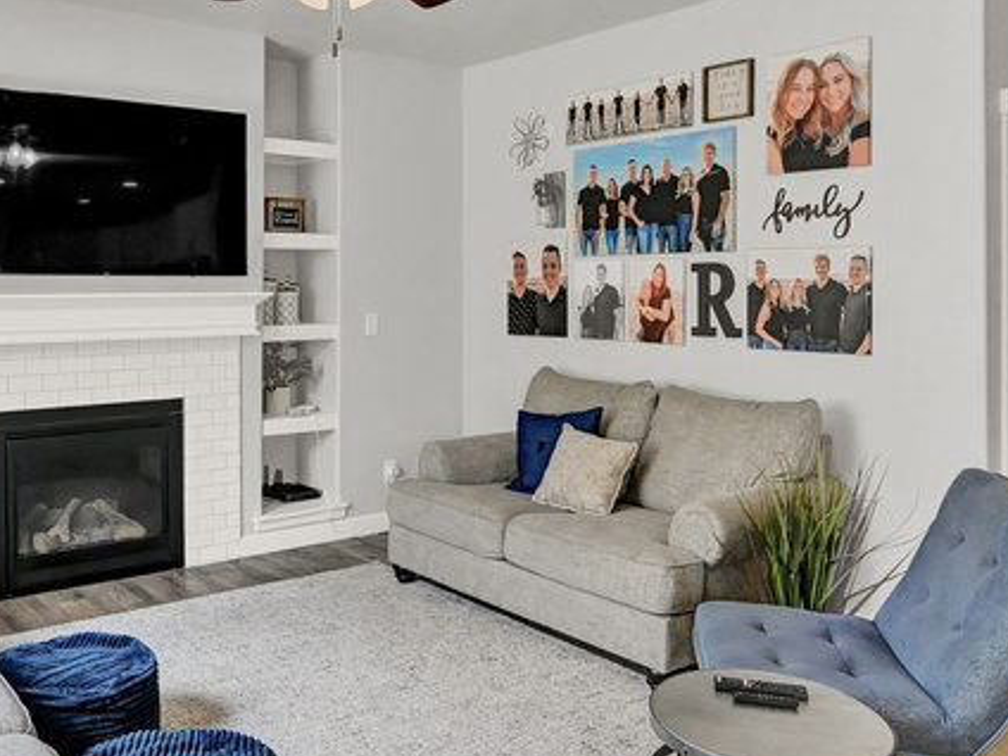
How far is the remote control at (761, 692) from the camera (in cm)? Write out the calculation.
Opposite edges: (714, 687), (808, 698)
Real span across the view ≈ 19.7 cm
Span in the image = √((808 - 714)² + (698 - 687)²) = 95 px
Focal length ≈ 1050 px
Depth = focal length × real span / span in the image = 1050 × 19.7 / 95 = 217.7 cm
